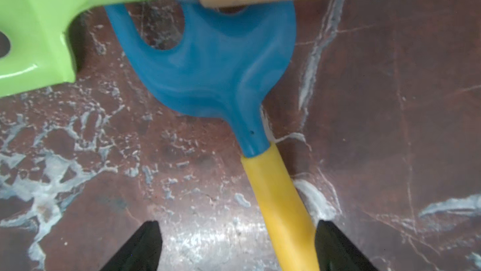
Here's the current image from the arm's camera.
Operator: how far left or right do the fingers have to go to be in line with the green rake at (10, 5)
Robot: 89 mm left.
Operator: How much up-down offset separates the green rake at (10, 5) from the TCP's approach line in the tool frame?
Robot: 81 mm up.
